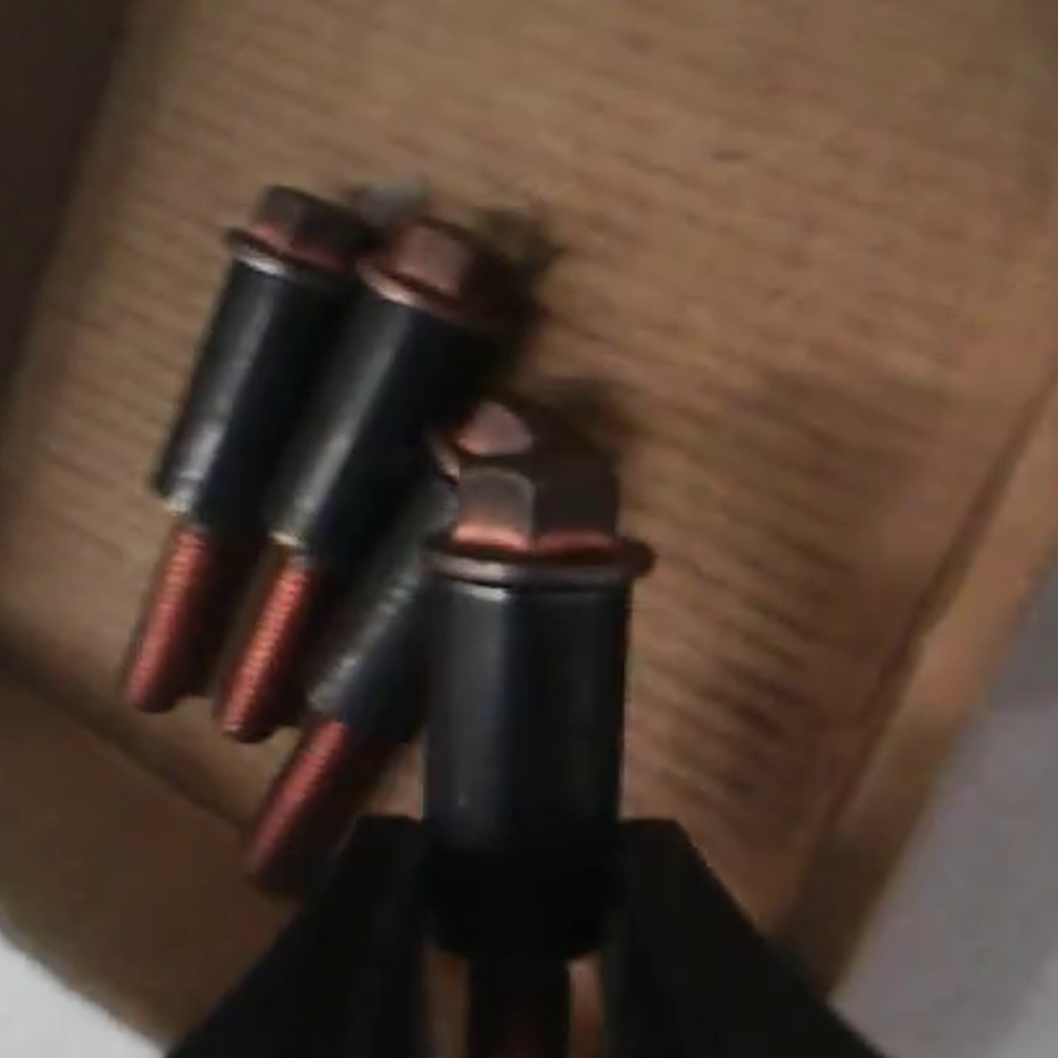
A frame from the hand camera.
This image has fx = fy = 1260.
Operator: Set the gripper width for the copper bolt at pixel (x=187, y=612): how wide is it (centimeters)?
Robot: 1.1 cm
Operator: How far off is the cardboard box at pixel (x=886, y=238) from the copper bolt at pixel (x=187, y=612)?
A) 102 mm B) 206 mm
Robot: A
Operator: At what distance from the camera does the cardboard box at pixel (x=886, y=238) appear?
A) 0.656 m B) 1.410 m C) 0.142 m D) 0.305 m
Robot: C
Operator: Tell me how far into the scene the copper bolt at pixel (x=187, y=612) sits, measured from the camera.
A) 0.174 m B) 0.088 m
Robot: A
